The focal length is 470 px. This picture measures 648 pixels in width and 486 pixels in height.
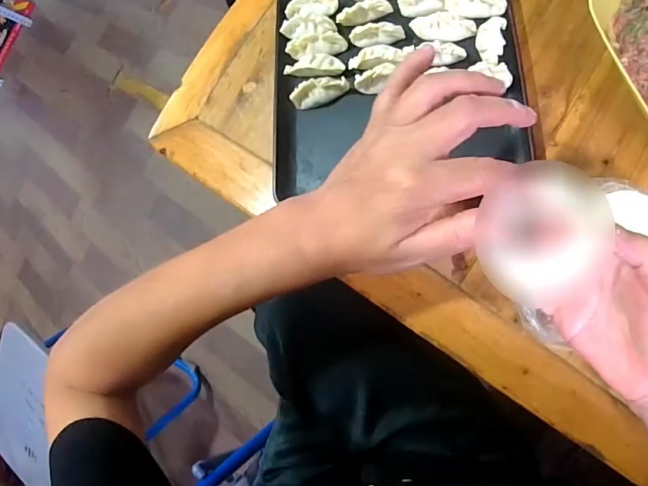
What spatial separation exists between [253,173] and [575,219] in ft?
0.990

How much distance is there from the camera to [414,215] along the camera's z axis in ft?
0.799

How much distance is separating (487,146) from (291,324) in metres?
0.238

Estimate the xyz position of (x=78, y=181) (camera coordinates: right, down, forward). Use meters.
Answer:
(-0.820, -0.220, 1.413)

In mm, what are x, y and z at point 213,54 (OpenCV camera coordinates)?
(-126, -211, 486)

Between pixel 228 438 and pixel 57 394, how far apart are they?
3.214ft

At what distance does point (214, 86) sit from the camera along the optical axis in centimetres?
48.1

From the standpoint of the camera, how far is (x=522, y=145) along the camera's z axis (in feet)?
1.180

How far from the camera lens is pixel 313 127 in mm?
433

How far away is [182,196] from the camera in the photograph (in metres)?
1.226

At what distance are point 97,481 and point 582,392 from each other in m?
0.378

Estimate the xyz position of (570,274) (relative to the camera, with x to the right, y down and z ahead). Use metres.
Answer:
(0.150, 0.017, 0.260)

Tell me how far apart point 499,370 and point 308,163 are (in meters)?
0.250

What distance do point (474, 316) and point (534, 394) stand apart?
86 millimetres

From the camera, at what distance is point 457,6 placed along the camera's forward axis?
378mm

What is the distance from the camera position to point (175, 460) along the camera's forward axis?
125.7cm

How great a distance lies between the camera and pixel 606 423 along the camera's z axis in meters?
0.330

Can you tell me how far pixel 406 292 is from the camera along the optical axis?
0.395 m
